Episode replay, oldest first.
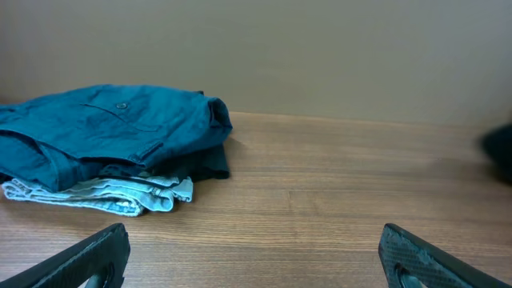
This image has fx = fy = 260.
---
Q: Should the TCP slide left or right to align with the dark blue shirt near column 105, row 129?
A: left
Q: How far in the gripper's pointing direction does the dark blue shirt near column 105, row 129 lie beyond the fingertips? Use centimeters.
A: 22.1 cm
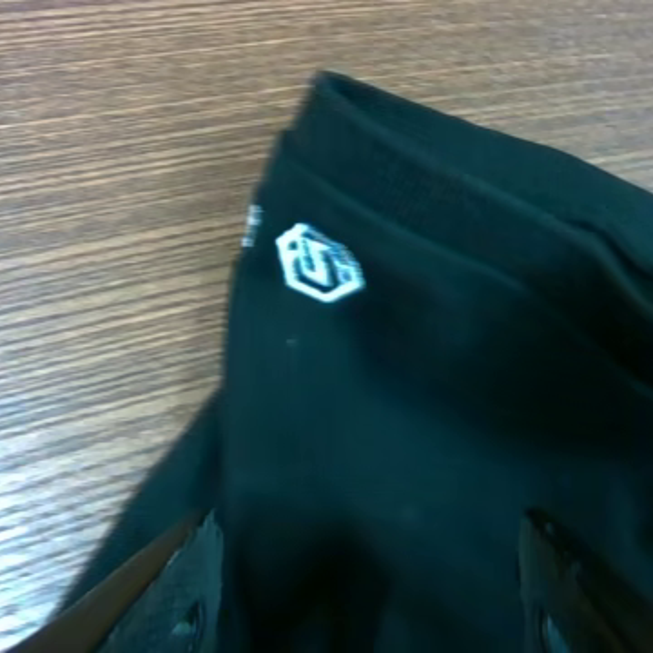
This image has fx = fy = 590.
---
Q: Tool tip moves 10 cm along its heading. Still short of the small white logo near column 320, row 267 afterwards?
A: no
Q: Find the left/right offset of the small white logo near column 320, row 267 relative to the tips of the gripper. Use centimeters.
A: left 1.2 cm
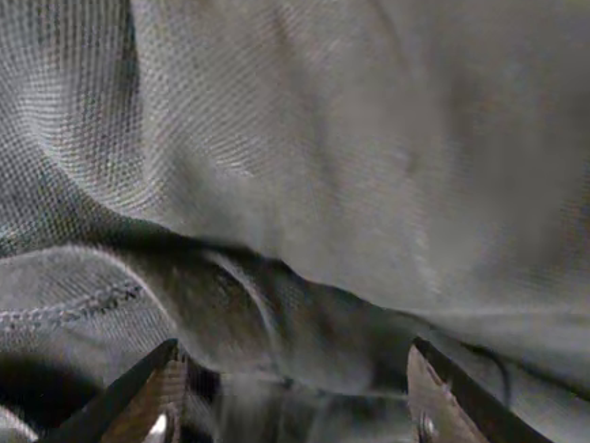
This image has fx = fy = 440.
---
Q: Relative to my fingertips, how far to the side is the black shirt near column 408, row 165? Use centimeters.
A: right 2.0 cm
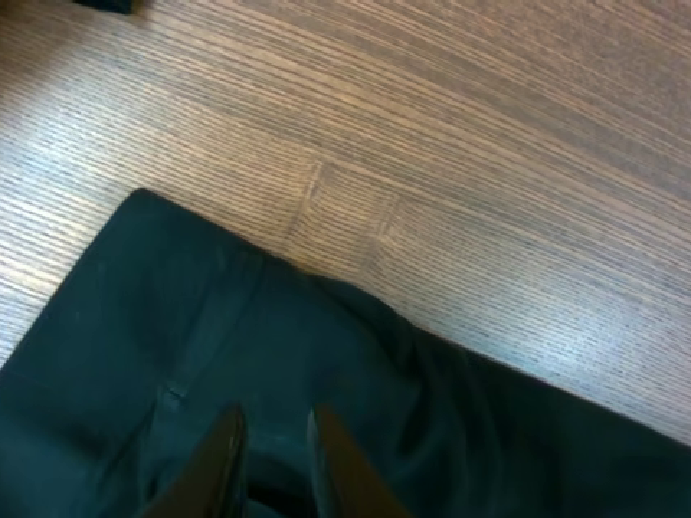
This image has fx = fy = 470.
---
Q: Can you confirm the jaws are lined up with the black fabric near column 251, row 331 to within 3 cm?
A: no
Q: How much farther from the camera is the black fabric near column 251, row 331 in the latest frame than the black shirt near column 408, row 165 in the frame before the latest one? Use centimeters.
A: 12.1 cm
